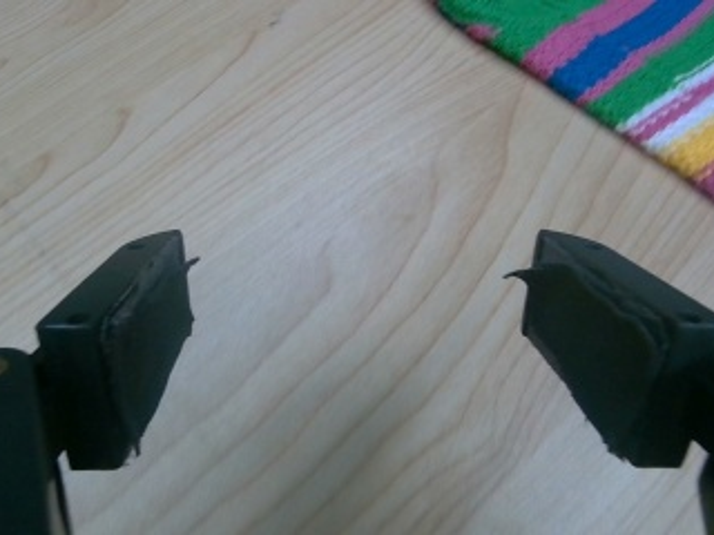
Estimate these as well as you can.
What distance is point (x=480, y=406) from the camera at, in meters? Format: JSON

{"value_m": 0.142}

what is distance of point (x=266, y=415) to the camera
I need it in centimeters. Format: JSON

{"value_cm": 13.7}

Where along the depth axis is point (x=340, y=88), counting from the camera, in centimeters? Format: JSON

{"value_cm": 19.4}

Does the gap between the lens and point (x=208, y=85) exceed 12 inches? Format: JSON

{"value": false}

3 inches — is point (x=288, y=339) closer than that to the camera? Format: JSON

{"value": false}

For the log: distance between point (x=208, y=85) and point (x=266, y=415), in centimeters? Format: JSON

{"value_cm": 13.2}

